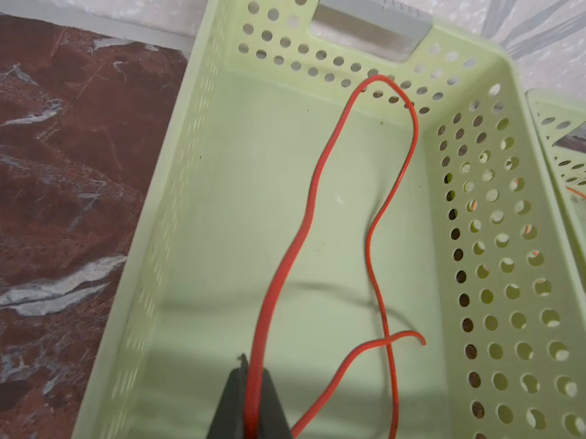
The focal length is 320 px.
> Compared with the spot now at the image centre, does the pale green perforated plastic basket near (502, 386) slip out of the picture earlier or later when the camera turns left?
earlier
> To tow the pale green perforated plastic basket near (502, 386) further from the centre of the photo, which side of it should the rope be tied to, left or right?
right
